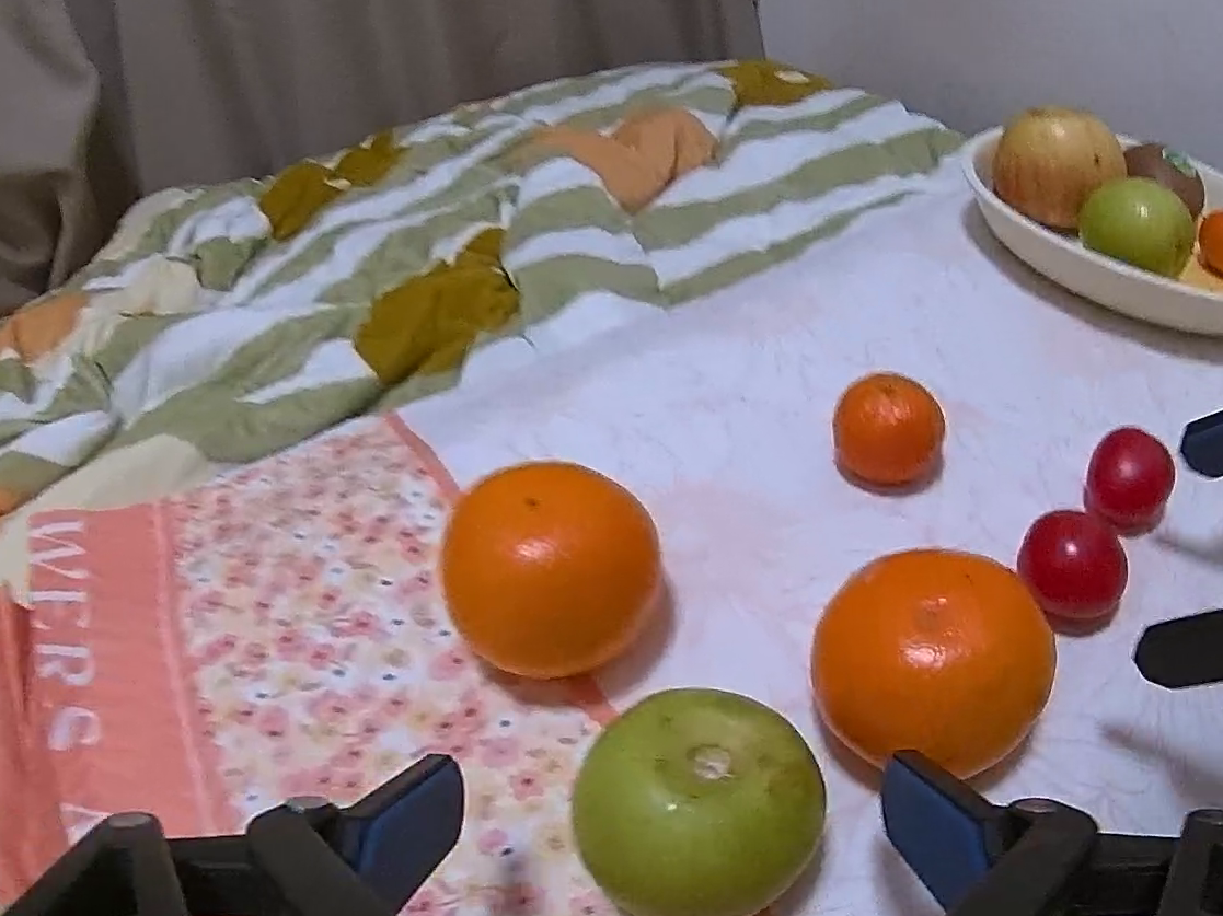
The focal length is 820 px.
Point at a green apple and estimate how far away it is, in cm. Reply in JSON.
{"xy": [700, 809], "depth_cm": 14.9}
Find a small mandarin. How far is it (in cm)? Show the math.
Position in the image: (889, 430)
Opposite edges: (880, 492), (895, 372)
Size in the image = √((895 - 880)² + (492 - 372)²) = 121 px
True size ≈ 3.9 cm
Distance = focal length · true size / size in the image = 820 · 3.9 / 121 = 26.4 cm
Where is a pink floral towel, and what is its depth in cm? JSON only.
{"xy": [256, 606], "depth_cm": 24.7}
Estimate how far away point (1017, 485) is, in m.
0.26
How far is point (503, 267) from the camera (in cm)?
68.1
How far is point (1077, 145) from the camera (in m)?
0.32
